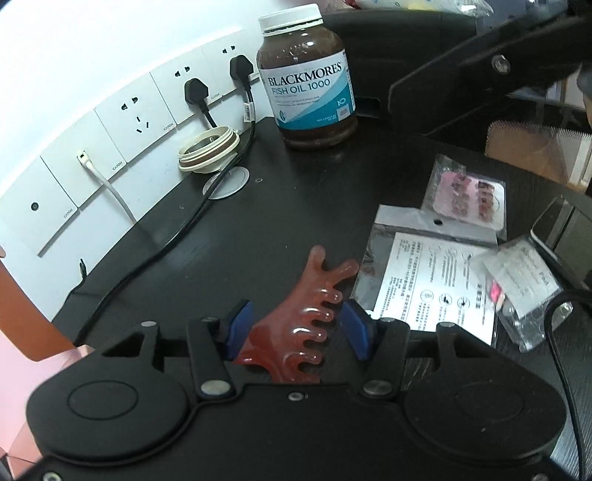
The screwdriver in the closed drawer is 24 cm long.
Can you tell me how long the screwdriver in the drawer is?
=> 24 cm
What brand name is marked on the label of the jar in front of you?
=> Blackmores
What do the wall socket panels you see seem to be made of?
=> White plastic
How far into the scene is the spot at (239,98), counting from the camera? Measure in inches. A rough figure will do. Number only.
=> 15
Identify the one closer to the camera: the spot at (362,78) or the translucent reddish-brown resin comb at (296,322).
=> translucent reddish-brown resin comb at (296,322)
Range to the spot at (356,59)? Measure in inches. A rough figure will do. Number only.
=> 12
What's the z-distance of the black desktop at (278,222) from the camera? Measure in inches. A rough figure will do. Number only.
=> 10
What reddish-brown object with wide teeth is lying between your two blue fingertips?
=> Comb
